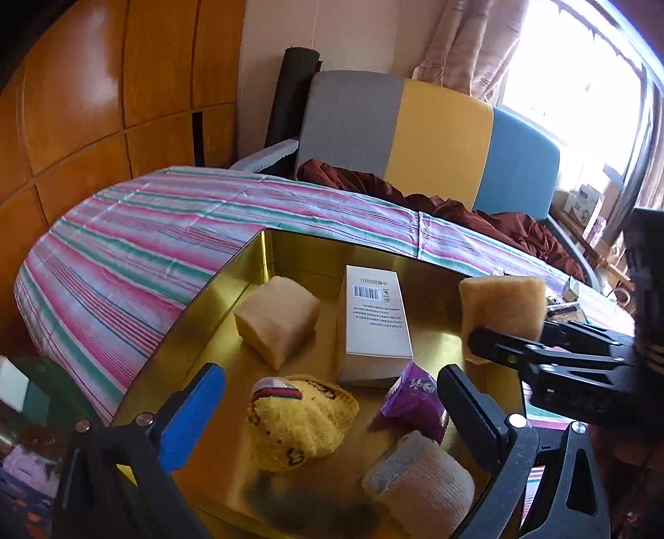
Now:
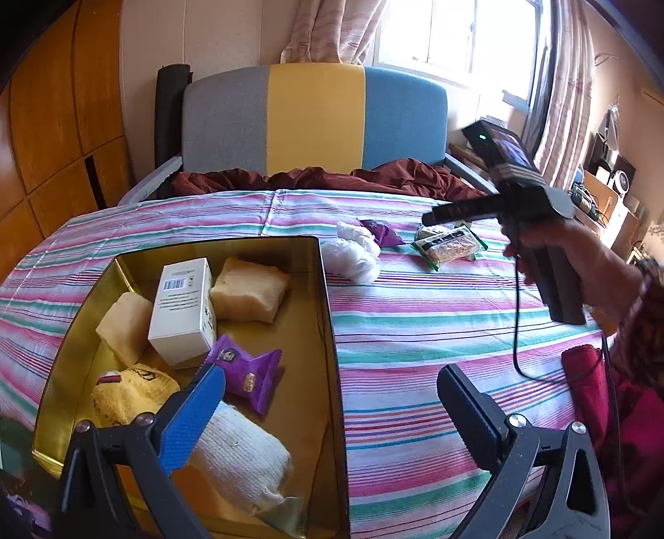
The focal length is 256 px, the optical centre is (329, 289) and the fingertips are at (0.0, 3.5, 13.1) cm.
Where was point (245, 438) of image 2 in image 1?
[459, 474]
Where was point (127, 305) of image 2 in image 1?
[285, 294]
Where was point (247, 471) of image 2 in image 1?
[460, 506]
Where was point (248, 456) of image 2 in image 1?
[460, 493]
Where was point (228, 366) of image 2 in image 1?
[429, 398]
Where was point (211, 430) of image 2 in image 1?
[428, 466]
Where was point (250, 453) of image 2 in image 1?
[462, 488]
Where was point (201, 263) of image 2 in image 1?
[393, 277]
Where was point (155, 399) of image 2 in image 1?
[336, 423]
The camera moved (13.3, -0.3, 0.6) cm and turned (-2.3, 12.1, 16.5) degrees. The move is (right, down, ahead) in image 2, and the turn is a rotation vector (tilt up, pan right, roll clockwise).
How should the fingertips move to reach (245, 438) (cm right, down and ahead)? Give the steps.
In image 1: (459, 474)
Lens distortion: too large to triangulate
Estimated depth ~ 12.8 cm
Right of the camera ~ -5.0 cm
Down from the camera ~ 8.9 cm
Offset = (right, down, depth) - fingertips = (-5.0, 8.9, 12.8) - (0.0, 3.5, 13.1) = (-5.0, 5.4, -0.3) cm
Between the fingers? no
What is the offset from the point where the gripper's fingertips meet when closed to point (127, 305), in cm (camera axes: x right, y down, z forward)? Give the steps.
In image 1: (285, 294)
Lens distortion: too large to triangulate
Estimated depth ~ 21.1 cm
Right of the camera ~ -21.9 cm
Down from the camera ~ 1.7 cm
Offset = (right, down, depth) - fingertips = (-21.9, 1.7, 21.1) - (0.0, 3.5, 13.1) = (-21.9, -1.8, 8.0) cm
Between the fingers? no
